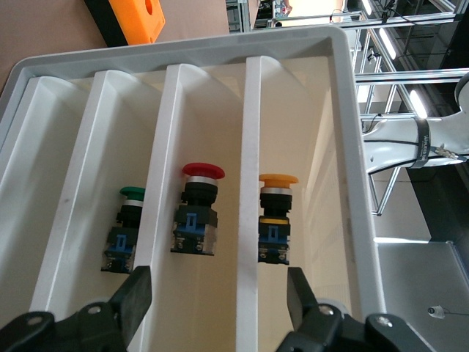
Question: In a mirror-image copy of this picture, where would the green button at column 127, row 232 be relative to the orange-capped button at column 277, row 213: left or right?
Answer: Right

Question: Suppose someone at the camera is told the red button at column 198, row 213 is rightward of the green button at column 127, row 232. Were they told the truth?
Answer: Yes

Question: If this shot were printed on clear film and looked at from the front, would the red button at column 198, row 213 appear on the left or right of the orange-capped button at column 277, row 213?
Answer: Left

